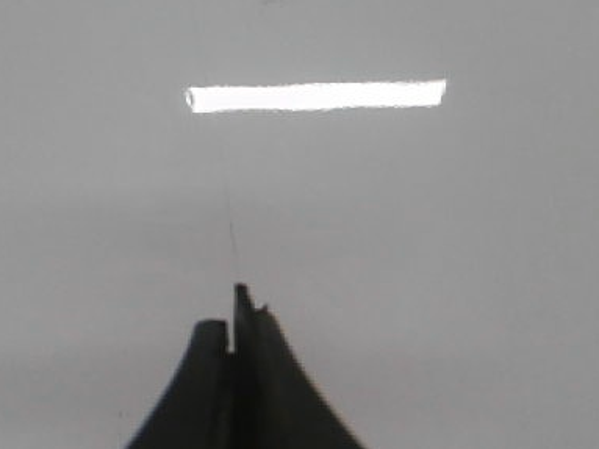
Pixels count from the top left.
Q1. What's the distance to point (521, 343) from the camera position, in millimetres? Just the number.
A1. 312

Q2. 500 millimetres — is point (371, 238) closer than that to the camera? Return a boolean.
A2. True

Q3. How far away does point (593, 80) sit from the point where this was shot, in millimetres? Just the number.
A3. 316

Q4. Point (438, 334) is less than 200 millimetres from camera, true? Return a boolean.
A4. False

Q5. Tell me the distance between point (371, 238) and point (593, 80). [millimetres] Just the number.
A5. 108

